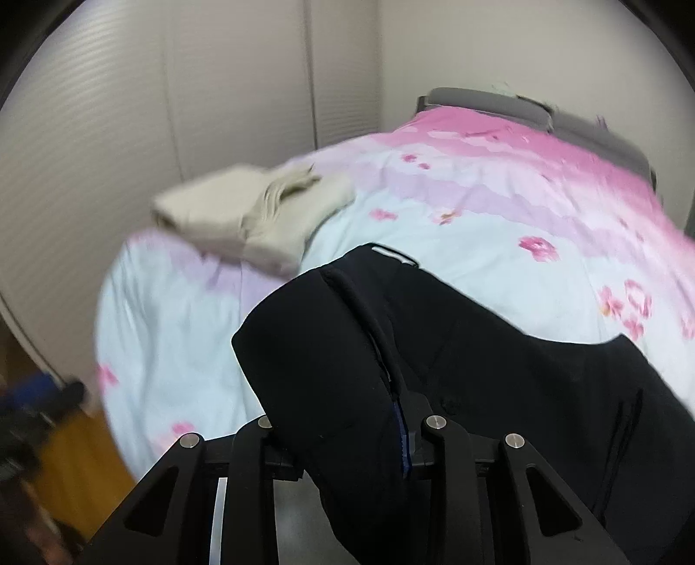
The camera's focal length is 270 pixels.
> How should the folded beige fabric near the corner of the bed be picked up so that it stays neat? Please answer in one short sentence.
It should be supported from underneath and lifted gently so that it does not unfold.
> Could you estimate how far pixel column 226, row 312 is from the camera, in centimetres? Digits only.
28.2
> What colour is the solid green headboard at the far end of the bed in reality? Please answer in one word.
Grey.
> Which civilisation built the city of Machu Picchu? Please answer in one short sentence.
Machu Picchu was built by the Inca civilisation.
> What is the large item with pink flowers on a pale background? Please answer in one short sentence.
It is a floral cover spread over the bed.
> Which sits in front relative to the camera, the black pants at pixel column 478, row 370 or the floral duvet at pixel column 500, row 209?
black pants
